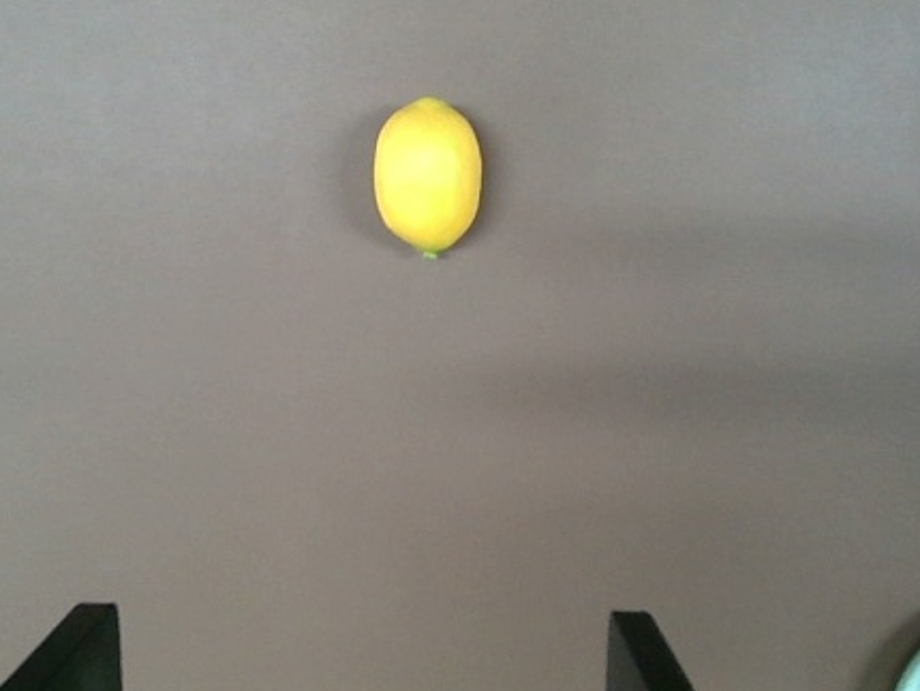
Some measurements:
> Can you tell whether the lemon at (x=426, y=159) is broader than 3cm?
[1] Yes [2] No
[1]
